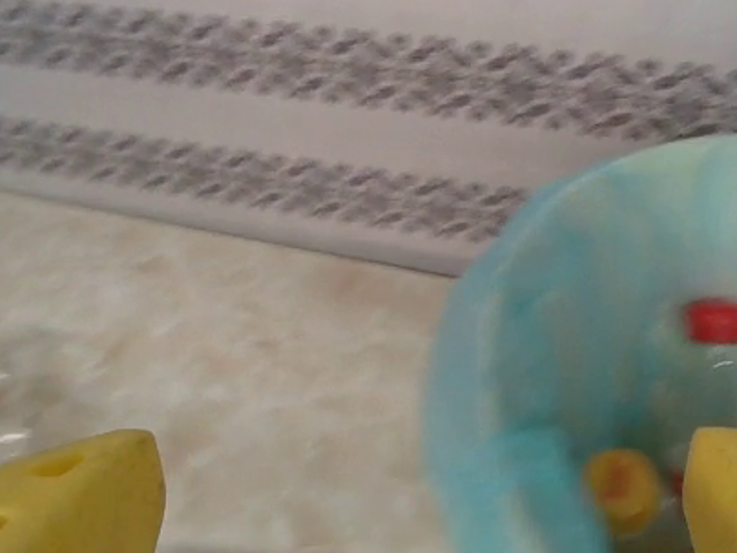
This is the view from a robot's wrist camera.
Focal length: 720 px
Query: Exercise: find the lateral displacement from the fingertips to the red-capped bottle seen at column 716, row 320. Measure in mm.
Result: right by 149
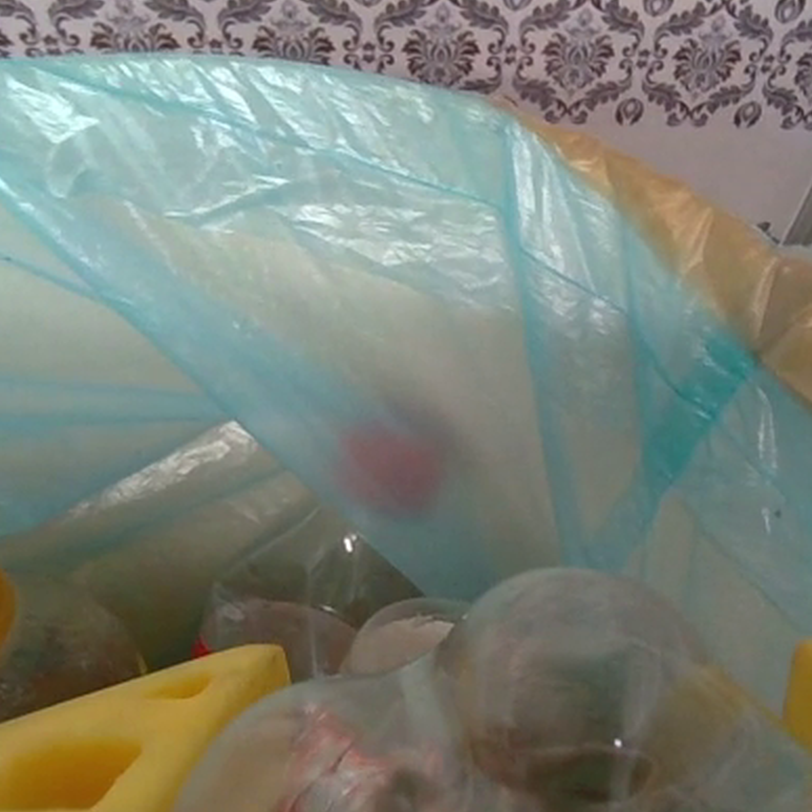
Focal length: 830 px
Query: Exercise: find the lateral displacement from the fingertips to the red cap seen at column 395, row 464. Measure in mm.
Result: left by 33
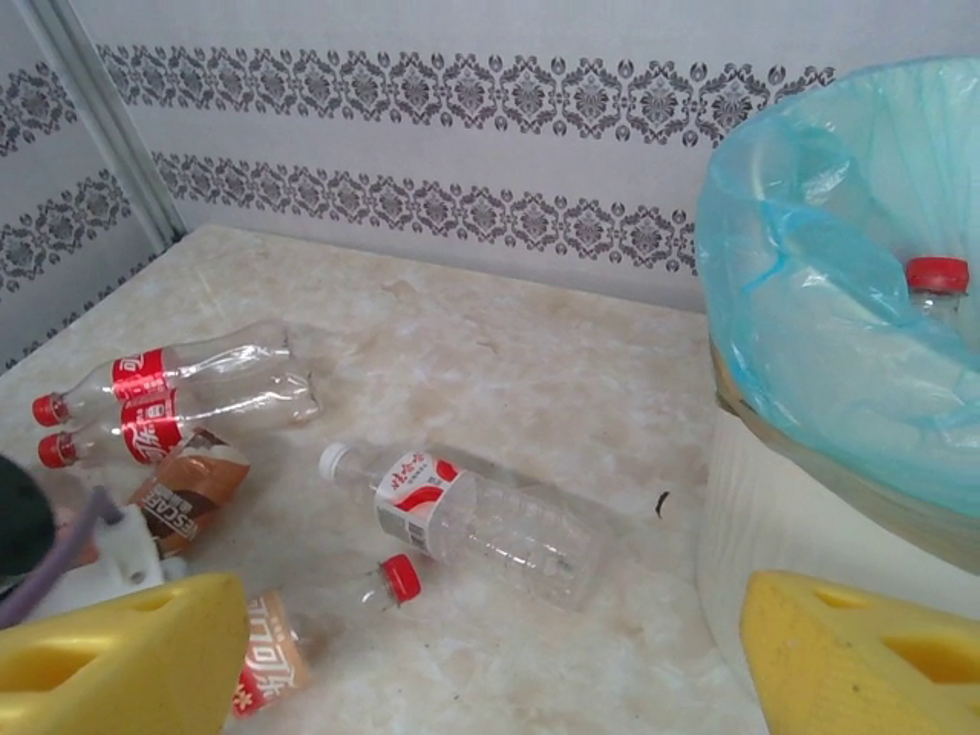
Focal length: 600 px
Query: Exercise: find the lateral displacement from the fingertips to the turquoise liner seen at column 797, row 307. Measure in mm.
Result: right by 94
